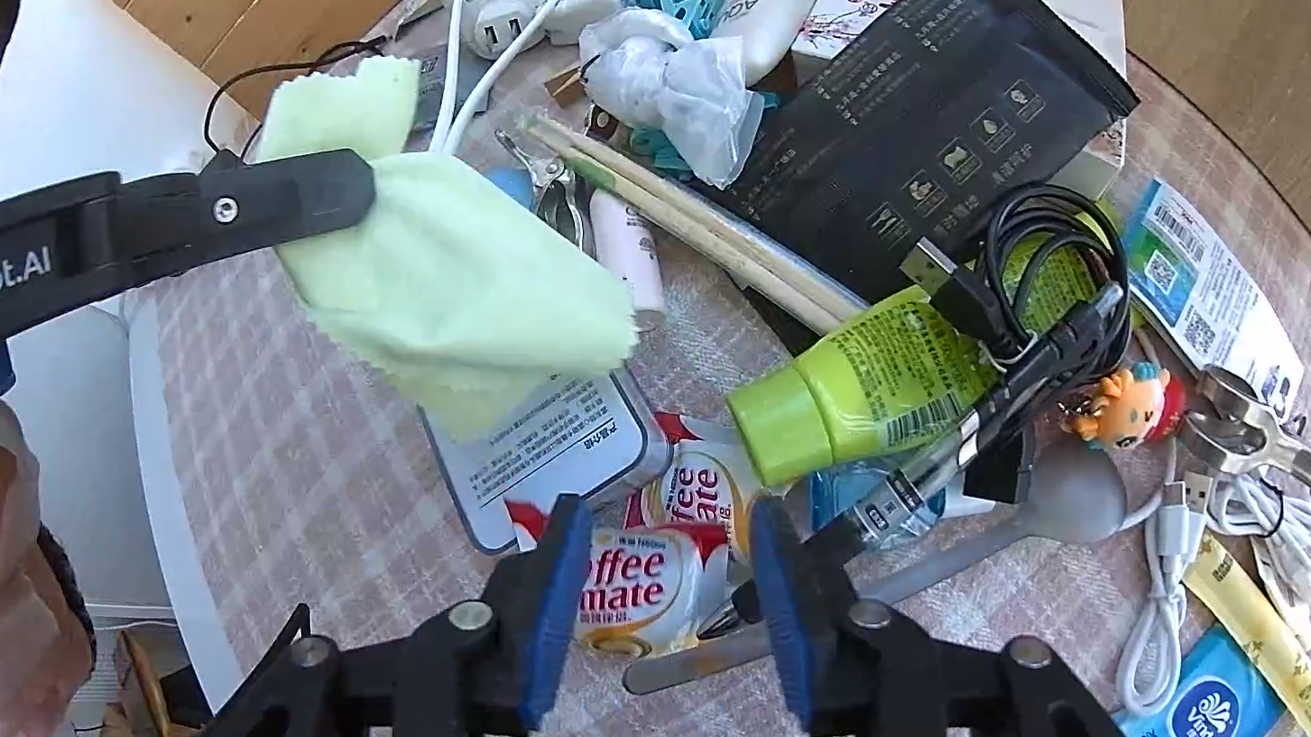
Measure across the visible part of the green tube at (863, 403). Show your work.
Actual size: about 3.6 cm
Edge pixels: (822, 337), (894, 453)
Size in pixels = sqrt((894 - 822)^2 + (453 - 337)^2) = 137 px
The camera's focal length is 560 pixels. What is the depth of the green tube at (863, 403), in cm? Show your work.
Distance from the camera = focal length * actual size / size in pixels = 560 * 3.6 / 137 = 14.7 cm
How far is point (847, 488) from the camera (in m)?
0.147
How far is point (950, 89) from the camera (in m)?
0.135
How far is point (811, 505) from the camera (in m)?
0.155
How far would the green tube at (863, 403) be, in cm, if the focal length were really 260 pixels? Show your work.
Distance from the camera = focal length * actual size / size in pixels = 260 * 3.6 / 137 = 6.8 cm
